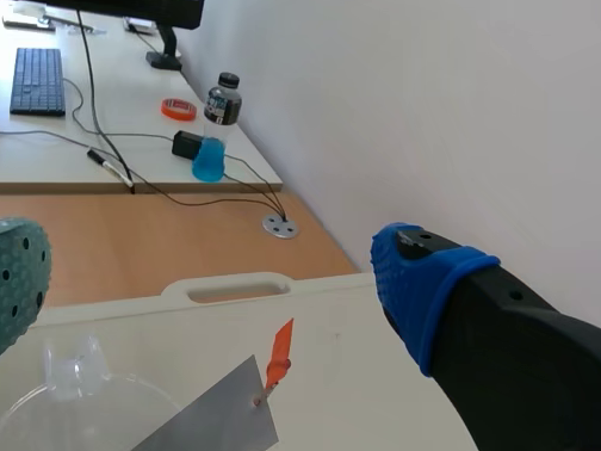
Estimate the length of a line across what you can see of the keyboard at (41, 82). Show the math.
Real size ≈ 10.9 cm
Edge pixels: (13, 82), (62, 82)
Apparent size = 62 - 13 = 49 px
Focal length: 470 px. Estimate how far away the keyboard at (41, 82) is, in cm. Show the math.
Distance from the camera = focal length × real size / apparent size = 470 × 10.9 / 49 = 104.6 cm
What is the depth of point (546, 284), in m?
0.581
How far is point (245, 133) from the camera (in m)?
1.251
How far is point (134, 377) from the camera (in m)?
0.328
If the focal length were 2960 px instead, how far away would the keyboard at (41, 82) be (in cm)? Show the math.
Distance from the camera = focal length × real size / apparent size = 2960 × 10.9 / 49 = 658.4 cm
